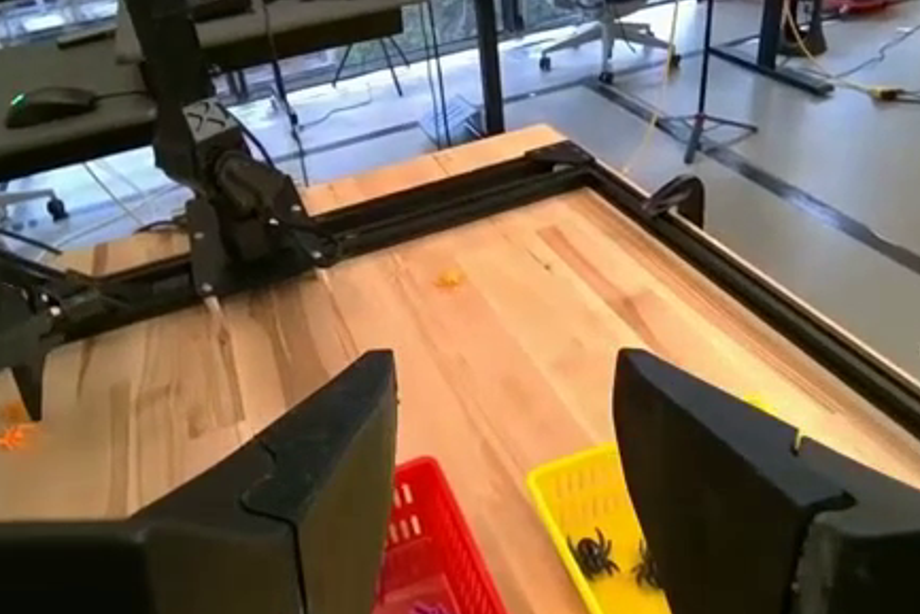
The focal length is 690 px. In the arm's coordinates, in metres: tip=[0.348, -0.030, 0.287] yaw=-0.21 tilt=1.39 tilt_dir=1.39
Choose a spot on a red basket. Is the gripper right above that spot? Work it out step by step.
Red basket: at (434, 564)
Spot straight below the gripper: below the image
Gap right in the image ≈ -0.059 m
Gap up in the image ≈ 0.170 m
Image right, in the arm's axes = (cos(yaw), sin(yaw)) = (cos(-0.21), sin(-0.21)) = (0.978, -0.208)
Image up, in the arm's axes = (-sin(yaw), cos(yaw)) = (0.208, 0.978)
Move = gap right × image right + gap up × image up = -0.059 × (0.978, -0.208) + 0.170 × (0.208, 0.978) = (-0.022, 0.179) m
Target = tip + move = (0.348, -0.030) + (-0.022, 0.179) = (0.326, 0.149) m
Distance to move = √((-0.022)² + 0.179²) = 0.180 m
Lined up (within 0.02 m)? 0.180 ≥ 0.02, so no
